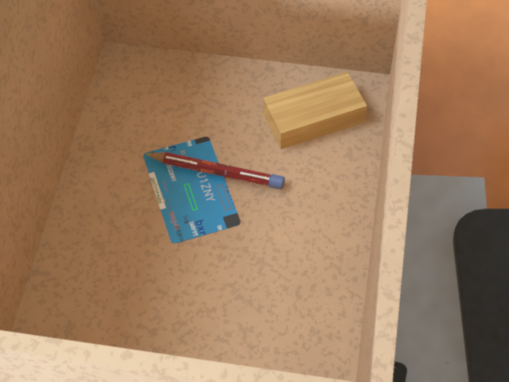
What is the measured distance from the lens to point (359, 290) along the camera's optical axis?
70.3 cm

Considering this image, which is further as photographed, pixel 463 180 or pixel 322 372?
pixel 463 180

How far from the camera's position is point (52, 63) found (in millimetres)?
705

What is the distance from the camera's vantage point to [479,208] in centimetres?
74.3

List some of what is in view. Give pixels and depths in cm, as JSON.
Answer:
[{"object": "block", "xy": [314, 110], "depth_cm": 76.6}, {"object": "card", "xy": [191, 193], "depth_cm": 74.9}]

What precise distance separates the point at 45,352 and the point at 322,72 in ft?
1.418

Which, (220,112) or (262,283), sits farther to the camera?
(220,112)

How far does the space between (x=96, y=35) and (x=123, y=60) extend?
3.1 centimetres

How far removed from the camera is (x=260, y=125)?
0.784 metres

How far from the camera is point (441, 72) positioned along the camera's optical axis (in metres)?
0.816

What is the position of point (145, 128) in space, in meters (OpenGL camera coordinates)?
(-0.087, 0.050, -0.784)

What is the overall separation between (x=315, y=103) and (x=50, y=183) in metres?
0.212

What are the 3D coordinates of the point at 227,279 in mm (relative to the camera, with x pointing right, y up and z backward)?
(-19, -64, -709)

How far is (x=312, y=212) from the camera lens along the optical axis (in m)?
0.739

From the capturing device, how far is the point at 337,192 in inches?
29.47

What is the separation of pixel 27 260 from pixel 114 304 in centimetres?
7.0

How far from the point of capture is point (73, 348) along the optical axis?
0.447m

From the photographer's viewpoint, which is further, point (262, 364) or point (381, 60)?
point (381, 60)
